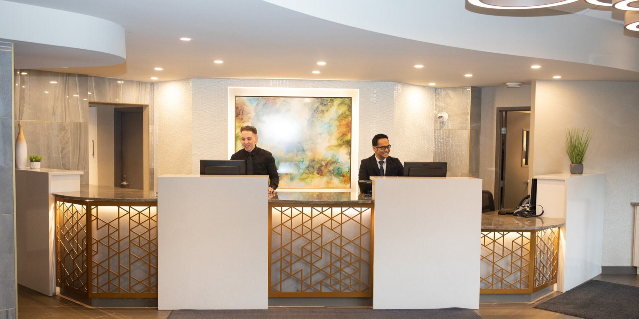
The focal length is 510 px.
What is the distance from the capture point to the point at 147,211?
4746mm

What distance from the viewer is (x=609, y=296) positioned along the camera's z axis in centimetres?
558

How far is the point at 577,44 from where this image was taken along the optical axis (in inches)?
214

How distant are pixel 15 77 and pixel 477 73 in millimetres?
5983

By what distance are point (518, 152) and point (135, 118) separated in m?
6.38

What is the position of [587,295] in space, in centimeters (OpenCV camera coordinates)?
(296, 150, 559)

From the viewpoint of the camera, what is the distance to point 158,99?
313 inches

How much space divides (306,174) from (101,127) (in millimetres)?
3590

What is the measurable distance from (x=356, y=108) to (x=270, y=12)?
4.14 meters

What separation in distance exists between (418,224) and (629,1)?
2.38 meters

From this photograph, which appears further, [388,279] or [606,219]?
[606,219]

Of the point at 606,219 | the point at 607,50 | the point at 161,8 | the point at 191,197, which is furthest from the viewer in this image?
the point at 606,219

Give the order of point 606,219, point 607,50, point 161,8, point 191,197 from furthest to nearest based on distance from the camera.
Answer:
1. point 606,219
2. point 607,50
3. point 191,197
4. point 161,8

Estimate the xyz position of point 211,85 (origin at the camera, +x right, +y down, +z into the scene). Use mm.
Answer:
(-1592, -1096, 7465)

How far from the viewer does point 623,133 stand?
22.2 feet

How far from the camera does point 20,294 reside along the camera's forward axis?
5.17m

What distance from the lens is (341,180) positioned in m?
7.86

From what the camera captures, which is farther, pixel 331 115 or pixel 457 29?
pixel 331 115

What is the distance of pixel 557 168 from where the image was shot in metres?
6.86

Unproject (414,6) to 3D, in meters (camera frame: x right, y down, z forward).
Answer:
(0.87, -1.40, 4.64)

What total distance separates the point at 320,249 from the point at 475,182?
156 centimetres

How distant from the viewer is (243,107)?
25.1 ft
